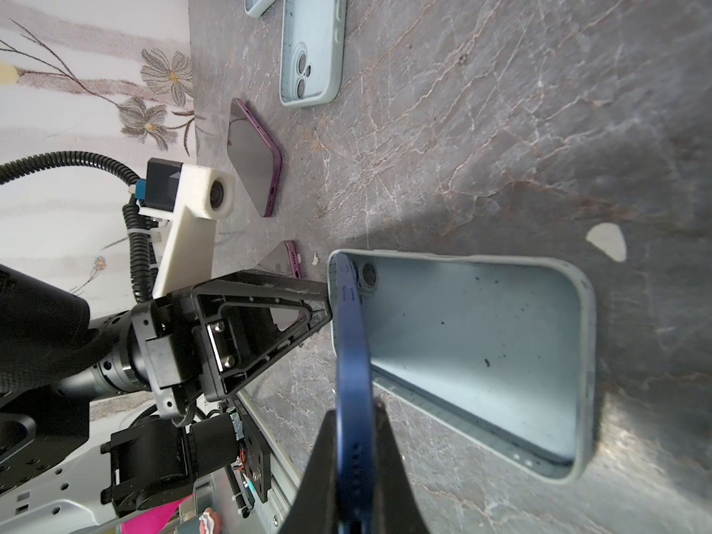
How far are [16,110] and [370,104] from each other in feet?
2.214

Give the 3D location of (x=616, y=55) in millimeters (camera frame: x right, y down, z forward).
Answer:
(79, -60, 89)

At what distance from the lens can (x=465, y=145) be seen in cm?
13.3

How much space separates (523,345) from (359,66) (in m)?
0.172

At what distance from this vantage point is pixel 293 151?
0.871 feet

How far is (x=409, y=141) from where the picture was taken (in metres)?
0.158

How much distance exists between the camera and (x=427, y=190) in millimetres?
151

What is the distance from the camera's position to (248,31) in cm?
33.4

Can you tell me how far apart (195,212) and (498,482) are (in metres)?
0.216

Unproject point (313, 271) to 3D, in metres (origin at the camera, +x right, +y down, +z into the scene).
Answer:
(-0.035, 0.003, 0.254)

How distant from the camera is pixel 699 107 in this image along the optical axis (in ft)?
0.255

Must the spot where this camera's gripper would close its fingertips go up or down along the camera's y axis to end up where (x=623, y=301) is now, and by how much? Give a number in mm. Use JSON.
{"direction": "up", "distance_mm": 37}

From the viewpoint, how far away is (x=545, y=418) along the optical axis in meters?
0.113

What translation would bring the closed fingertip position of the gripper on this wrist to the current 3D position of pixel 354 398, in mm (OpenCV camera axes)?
(1, -20, -27)

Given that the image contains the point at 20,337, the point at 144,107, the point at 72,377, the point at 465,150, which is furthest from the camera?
the point at 144,107

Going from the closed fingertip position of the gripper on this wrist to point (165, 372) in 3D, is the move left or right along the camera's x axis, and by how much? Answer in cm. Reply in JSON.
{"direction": "left", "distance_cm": 10.6}

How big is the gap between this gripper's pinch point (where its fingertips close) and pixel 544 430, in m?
0.074

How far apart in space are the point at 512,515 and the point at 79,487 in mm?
415

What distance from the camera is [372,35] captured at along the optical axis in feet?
0.569

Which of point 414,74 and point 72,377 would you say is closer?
point 414,74

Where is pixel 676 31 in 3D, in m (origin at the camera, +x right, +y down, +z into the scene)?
(0.087, -0.060, 0.079)

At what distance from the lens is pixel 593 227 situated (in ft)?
0.323

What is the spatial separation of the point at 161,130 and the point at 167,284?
0.576 meters

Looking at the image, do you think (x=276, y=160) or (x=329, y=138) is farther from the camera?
(x=276, y=160)

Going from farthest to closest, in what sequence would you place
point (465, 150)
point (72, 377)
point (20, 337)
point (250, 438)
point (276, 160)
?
1. point (250, 438)
2. point (276, 160)
3. point (72, 377)
4. point (20, 337)
5. point (465, 150)

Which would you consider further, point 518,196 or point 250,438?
point 250,438

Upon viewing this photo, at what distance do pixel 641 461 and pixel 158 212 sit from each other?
25.8 cm
